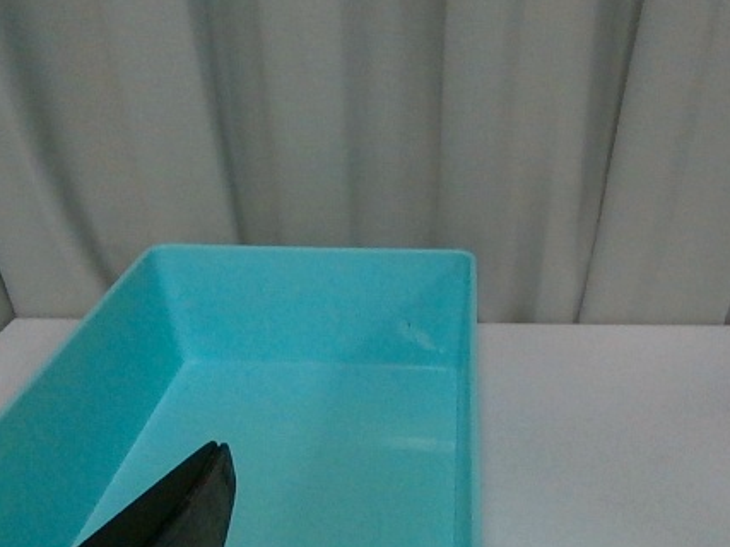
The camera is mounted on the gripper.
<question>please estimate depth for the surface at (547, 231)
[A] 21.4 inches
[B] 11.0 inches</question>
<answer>[A]</answer>
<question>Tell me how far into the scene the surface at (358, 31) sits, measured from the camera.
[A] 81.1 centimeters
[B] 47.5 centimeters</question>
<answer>[B]</answer>
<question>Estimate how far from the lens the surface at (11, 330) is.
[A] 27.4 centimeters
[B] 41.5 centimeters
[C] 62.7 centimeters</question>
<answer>[C]</answer>
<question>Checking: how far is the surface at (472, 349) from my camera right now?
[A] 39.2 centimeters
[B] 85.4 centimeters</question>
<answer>[A]</answer>
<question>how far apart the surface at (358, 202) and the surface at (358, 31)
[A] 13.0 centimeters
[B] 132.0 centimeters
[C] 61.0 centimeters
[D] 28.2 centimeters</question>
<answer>[A]</answer>
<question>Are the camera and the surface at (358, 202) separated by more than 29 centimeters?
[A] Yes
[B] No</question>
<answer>[A]</answer>
